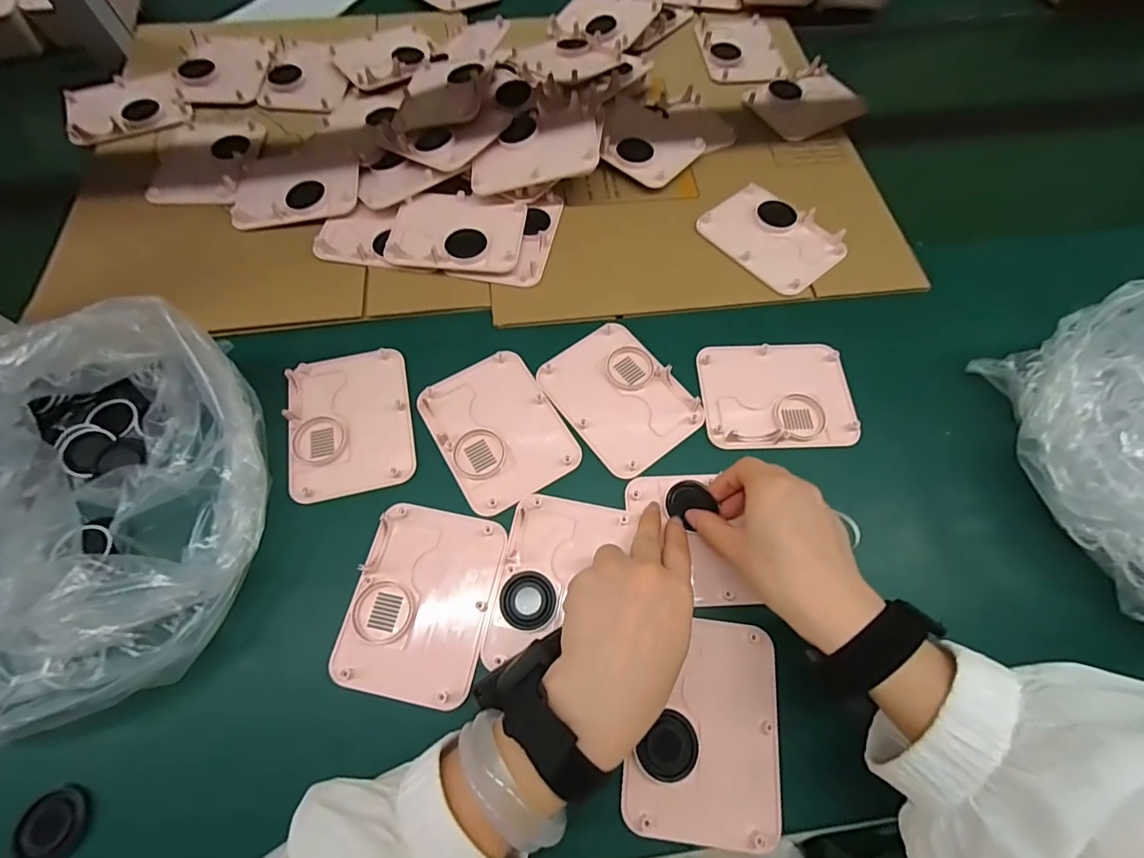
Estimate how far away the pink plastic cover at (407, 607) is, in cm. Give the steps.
Edge pixels: (440, 510), (393, 699)
True size ~ 13.8 cm
Size in the image = sqrt((440 - 393)**2 + (699 - 510)**2) = 195 px
Focal length ~ 480 px
Depth = focal length * true size / size in the image = 480 * 13.8 / 195 = 34.0 cm
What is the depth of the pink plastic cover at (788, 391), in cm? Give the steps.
Edge pixels: (701, 401), (851, 397)
True size ~ 12.7 cm
Size in the image = sqrt((851 - 701)**2 + (401 - 397)**2) = 150 px
Depth = focal length * true size / size in the image = 480 * 12.7 / 150 = 40.6 cm
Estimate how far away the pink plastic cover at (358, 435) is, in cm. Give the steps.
Edge pixels: (351, 355), (351, 495)
True size ~ 11.6 cm
Size in the image = 495 - 355 = 140 px
Depth = focal length * true size / size in the image = 480 * 11.6 / 140 = 39.8 cm
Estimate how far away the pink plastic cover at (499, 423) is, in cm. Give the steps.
Edge pixels: (463, 369), (534, 492)
True size ~ 11.7 cm
Size in the image = sqrt((534 - 463)**2 + (492 - 369)**2) = 142 px
Depth = focal length * true size / size in the image = 480 * 11.7 / 142 = 39.5 cm
